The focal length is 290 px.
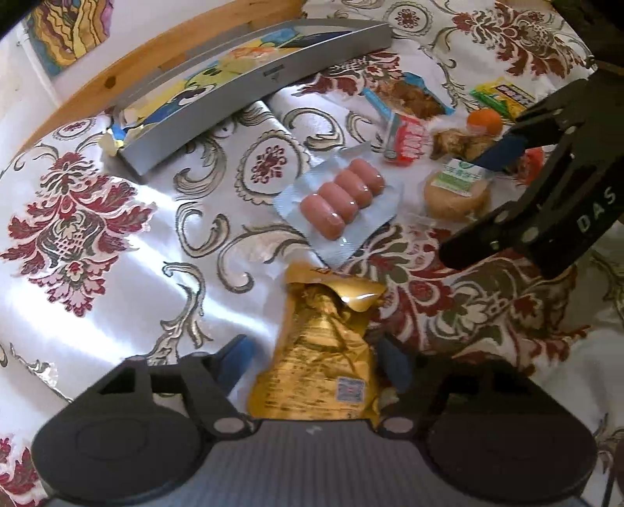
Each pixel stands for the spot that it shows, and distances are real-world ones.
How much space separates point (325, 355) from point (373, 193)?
4.84 inches

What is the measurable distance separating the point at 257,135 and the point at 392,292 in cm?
18.2

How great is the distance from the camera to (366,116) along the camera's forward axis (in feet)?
0.803

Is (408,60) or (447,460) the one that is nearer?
(447,460)

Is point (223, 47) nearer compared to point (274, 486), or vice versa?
point (274, 486)

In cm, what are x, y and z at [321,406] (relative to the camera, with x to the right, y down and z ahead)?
(0.3, 6.0, 12.0)

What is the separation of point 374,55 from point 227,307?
1.059 ft

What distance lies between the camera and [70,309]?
0.150 metres

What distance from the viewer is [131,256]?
0.192 meters

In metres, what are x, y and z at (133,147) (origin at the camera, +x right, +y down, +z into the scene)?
(-0.168, -0.115, 0.212)

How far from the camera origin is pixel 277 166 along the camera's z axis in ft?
0.694

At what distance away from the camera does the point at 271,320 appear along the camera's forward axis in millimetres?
172

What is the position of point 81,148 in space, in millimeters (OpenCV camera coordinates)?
(-264, -139, 226)

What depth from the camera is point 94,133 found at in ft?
0.814

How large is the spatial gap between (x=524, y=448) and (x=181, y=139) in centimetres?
31.2

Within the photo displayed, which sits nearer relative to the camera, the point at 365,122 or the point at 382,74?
the point at 365,122

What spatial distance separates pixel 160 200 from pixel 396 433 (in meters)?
0.261

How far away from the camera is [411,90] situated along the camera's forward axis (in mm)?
246

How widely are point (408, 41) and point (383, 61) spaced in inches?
2.72

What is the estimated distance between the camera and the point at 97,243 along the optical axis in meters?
0.188

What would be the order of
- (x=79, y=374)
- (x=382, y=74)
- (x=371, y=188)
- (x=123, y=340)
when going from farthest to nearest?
(x=382, y=74) > (x=371, y=188) > (x=123, y=340) > (x=79, y=374)

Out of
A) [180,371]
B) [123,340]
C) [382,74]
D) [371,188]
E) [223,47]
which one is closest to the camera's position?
[180,371]

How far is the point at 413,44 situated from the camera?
0.885ft
